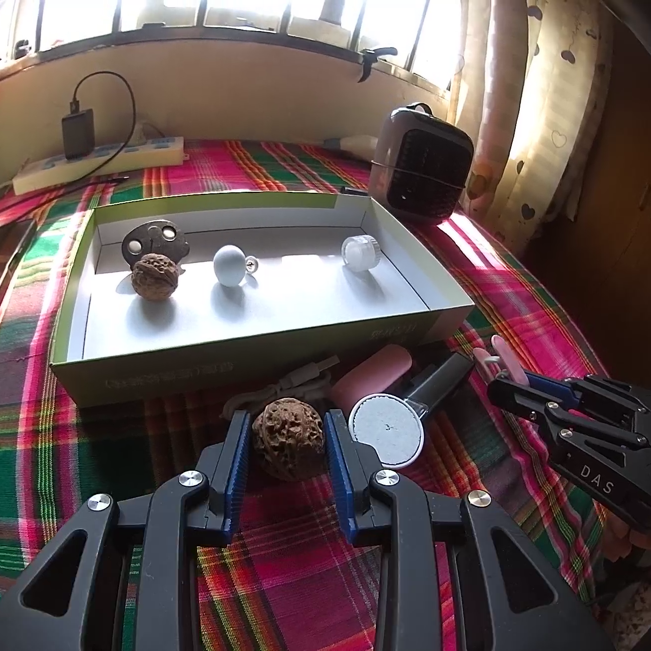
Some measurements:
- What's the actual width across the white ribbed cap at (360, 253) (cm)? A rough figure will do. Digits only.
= 3
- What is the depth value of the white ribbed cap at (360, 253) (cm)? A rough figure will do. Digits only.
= 22
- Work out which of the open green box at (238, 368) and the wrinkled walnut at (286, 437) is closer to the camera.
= wrinkled walnut
